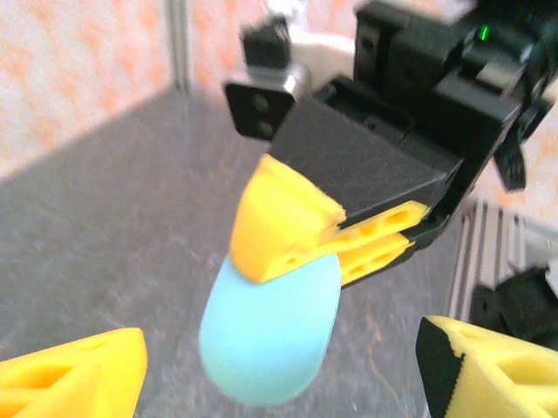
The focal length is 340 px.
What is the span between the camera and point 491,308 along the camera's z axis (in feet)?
1.619

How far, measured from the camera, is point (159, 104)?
0.767 metres

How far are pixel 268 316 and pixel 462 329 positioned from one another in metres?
0.052

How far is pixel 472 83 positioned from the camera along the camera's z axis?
0.354 ft

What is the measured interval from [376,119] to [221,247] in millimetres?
422

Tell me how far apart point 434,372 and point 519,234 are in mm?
686

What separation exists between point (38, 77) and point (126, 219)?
279 mm

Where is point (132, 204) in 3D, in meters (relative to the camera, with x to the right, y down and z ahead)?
(-0.231, -0.009, 0.558)

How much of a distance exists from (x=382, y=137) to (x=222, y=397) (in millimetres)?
368

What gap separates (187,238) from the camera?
1.729 ft

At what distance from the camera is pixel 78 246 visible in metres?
0.491

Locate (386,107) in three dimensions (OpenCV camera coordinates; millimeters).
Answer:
(42, -38, 127)

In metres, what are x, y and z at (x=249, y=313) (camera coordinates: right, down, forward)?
(-0.008, 0.032, 0.106)

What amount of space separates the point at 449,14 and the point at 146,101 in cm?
61.0

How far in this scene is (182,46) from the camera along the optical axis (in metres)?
0.773

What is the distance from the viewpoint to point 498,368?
0.206ft

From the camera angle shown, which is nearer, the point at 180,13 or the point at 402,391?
the point at 402,391

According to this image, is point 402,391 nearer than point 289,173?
No

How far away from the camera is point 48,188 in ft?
1.827

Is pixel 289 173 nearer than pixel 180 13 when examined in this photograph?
Yes

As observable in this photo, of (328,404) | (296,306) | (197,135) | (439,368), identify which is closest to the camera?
(439,368)

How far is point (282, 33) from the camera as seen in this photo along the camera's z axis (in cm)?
16.0

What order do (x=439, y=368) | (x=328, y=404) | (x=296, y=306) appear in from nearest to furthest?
(x=439, y=368)
(x=296, y=306)
(x=328, y=404)
